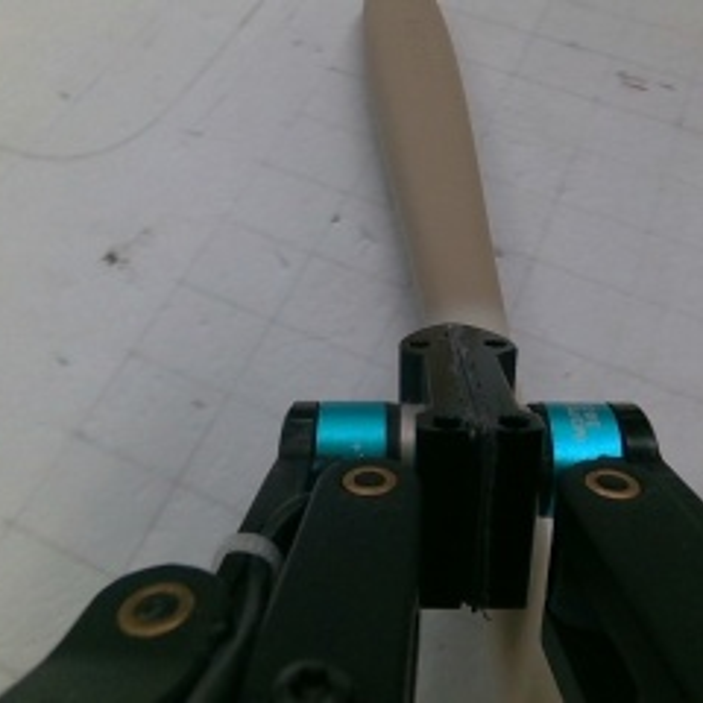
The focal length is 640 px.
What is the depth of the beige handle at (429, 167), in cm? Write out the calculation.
Physical size ≈ 2.0 cm
Opposite edges: (391, 175), (474, 159)
Size in pixels = sqrt((474 - 391)^2 + (175 - 159)^2) = 85 px
Depth = focal length * physical size / size in pixels = 640 * 2.0 / 85 = 15.1 cm
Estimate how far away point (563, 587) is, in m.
0.068
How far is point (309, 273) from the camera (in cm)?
14.6
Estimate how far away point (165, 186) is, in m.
0.157
